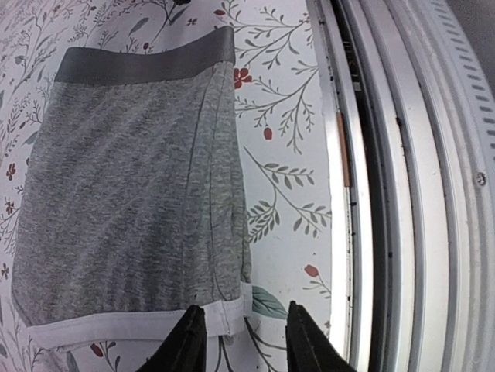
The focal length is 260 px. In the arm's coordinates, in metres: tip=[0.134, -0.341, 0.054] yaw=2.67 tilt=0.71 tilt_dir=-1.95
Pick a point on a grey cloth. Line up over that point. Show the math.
Grey cloth: at (133, 216)
Where the gripper would land: (253, 296)
Gap right in the picture ≈ -0.074 m
Gap up in the picture ≈ 0.045 m
Picture right, in the arm's axes = (cos(yaw), sin(yaw)) = (cos(2.67), sin(2.67)) = (-0.891, 0.454)
Picture up, in the arm's axes = (-sin(yaw), cos(yaw)) = (-0.454, -0.891)
Move = gap right · picture right + gap up · picture up = -0.074 · (-0.891, 0.454) + 0.045 · (-0.454, -0.891) = (0.046, -0.074) m
Goal = tip + move = (0.134, -0.341) + (0.046, -0.074) = (0.180, -0.415) m
Distance to move = √(0.046² + (-0.074)²) = 0.087 m
Lined up before the move (within 0.02 m)? 0.087 ≥ 0.02, so no
